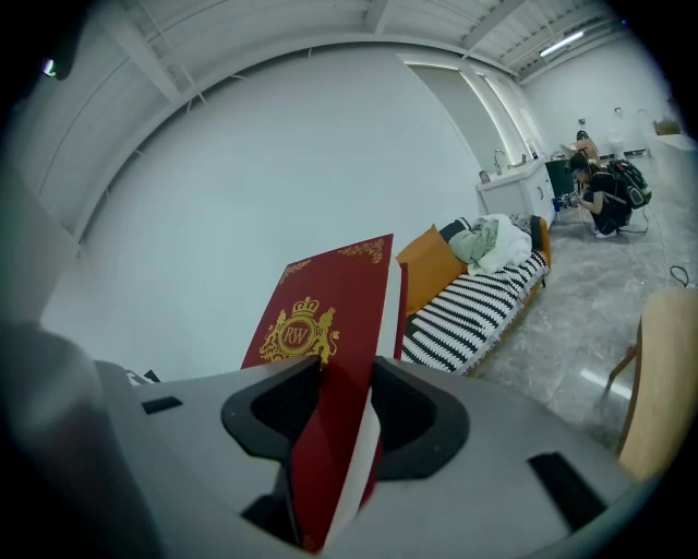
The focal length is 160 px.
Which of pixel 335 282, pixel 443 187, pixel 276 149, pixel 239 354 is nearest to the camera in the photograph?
pixel 335 282

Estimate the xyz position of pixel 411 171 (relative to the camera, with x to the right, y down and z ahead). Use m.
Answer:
(0.457, -0.780, 1.088)

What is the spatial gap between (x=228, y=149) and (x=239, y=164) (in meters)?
0.172

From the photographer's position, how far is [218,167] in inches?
32.41

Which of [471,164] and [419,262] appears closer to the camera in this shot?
[419,262]

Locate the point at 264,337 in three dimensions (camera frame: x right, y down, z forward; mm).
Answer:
(-86, 62, 148)

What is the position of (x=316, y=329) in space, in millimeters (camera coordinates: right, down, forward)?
(-27, 43, 127)

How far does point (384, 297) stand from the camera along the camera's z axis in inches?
4.78

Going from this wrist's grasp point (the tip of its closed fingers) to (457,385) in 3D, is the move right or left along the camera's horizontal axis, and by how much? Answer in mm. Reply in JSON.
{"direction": "right", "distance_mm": 54}

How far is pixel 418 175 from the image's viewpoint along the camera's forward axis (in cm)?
110.1

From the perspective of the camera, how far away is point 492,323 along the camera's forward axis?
58.4 cm

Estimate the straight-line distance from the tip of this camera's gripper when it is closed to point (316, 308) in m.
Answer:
0.045

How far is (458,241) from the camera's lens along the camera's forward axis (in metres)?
1.022

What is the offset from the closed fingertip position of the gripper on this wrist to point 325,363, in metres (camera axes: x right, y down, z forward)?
(-0.012, 0.011, 0.005)

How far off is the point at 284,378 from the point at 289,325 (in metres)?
0.074

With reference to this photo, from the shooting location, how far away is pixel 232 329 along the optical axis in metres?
0.984

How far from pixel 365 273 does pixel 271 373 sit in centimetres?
9.9

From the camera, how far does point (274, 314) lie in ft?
0.512

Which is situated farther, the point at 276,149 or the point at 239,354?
the point at 239,354

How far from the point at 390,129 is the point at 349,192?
26.14 inches

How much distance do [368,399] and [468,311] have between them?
0.848 meters

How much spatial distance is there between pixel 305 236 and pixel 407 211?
0.734 m

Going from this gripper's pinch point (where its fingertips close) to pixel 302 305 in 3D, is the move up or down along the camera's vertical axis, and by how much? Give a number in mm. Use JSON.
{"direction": "up", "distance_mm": 26}

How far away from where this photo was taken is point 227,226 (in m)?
0.900

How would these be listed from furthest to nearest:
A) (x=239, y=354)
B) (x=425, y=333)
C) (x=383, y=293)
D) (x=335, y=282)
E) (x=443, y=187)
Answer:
1. (x=443, y=187)
2. (x=239, y=354)
3. (x=425, y=333)
4. (x=335, y=282)
5. (x=383, y=293)

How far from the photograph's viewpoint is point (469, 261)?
37.77 inches
